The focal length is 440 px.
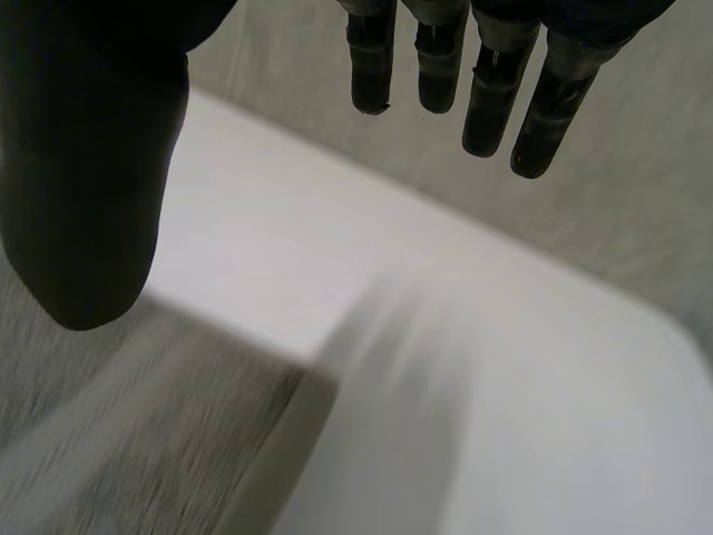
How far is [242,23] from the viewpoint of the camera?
0.562 m

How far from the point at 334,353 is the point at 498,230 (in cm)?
33.6

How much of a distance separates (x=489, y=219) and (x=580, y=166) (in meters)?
0.115

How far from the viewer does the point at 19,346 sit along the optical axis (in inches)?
8.60

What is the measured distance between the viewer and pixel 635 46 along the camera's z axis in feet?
1.384

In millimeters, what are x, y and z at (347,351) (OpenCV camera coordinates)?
(-4, 58, 290)

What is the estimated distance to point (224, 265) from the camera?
324mm

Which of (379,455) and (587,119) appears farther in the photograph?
(587,119)

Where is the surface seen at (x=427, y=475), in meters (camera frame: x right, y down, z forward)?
(0.040, 0.113, 0.233)

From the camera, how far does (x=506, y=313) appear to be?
1.320 ft

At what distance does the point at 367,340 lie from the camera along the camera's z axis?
1.005 feet

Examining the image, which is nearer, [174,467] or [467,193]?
[174,467]

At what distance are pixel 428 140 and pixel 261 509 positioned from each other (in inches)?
17.58

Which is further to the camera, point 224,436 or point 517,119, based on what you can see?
point 517,119

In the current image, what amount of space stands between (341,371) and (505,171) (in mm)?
351

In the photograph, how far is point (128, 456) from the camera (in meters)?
0.195

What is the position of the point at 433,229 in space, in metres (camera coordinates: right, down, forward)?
(0.095, -0.041, 0.515)

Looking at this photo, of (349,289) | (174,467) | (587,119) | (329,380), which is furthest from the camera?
(587,119)

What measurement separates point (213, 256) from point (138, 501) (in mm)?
181

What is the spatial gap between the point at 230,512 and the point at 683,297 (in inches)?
20.77

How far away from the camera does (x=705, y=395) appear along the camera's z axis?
40.0 cm

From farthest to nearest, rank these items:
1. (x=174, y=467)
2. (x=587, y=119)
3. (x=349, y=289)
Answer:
(x=587, y=119), (x=349, y=289), (x=174, y=467)

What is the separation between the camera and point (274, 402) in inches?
9.46
